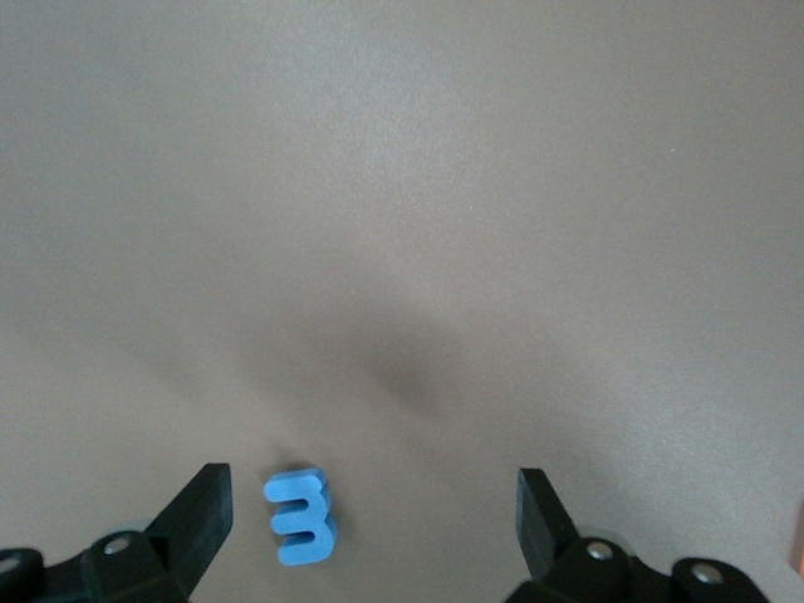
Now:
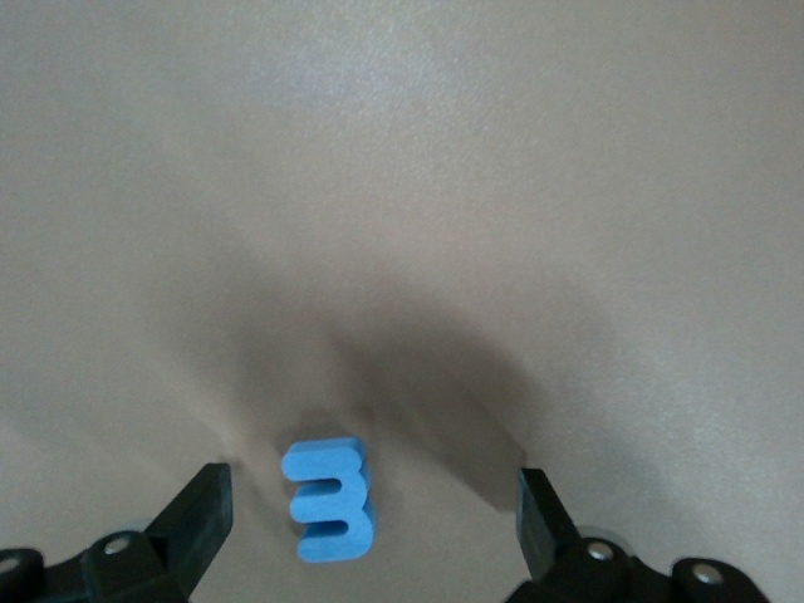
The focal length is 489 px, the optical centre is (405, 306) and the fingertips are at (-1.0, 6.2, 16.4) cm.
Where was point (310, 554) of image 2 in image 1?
[288, 559]
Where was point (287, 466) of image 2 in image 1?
[268, 491]
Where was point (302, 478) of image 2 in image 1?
[279, 499]
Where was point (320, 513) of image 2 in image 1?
[294, 526]
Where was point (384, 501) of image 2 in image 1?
[342, 515]
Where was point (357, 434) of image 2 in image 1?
[318, 464]
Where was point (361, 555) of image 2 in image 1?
[325, 558]
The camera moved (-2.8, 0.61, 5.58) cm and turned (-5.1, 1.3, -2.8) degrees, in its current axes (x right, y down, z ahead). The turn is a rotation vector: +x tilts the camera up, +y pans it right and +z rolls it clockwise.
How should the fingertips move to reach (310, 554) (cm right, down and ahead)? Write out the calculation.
Match in image 1: (288, 559)
Lens distortion: small
Without the rotation = (288, 559) rotated by (5.1, -1.3, 2.8) degrees = (270, 501)
Shift in y = 501 - 554 = -53 px
Pixels from centre = 501 - 306 = 195 px
Depth = (focal length · move down - pixels from centre · move ahead) / shift = (489 · 0.61 - 195 · 5.58) / (-53) = (298.29 - 1088.1) / (-53) = -789.81 / (-53) = 14.9 cm
Right of the camera = (x - centre x) · depth / focal length = (310 - 405) · 14.9 / 489 = -2.9 cm
Down from the camera = (y - centre y) · depth / focal length = (554 - 306) · 14.9 / 489 = 7.6 cm
Offset = (right, down, depth) - fingertips = (-2.9, 7.6, 14.9) - (-1.0, 6.2, 16.4) = (-1.9, 1.4, -1.5) cm
Between the fingers? maybe
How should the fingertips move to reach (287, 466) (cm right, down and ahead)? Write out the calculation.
Match in image 1: (268, 491)
Lens distortion: small
Without the rotation = (268, 491) rotated by (5.1, -1.3, 2.8) degrees = (252, 437)
Shift in x = 252 - 287 = -35 px
Pixels from centre = 252 - 405 = -153 px
Depth = (focal length · move right - pixels from centre · move ahead) / shift = (489 · (-2.8) - (-153) · 5.58) / (-35) = (-1369.2 - (-853.74)) / (-35) = -515.46 / (-35) = 14.7 cm
Right of the camera = (x - centre x) · depth / focal length = (287 - 405) · 14.7 / 489 = -3.5 cm
Down from the camera = (y - centre y) · depth / focal length = (466 - 306) · 14.7 / 489 = 4.8 cm
Offset = (right, down, depth) - fingertips = (-3.5, 4.8, 14.7) - (-1.0, 6.2, 16.4) = (-2.5, -1.4, -1.7) cm
Between the fingers? maybe
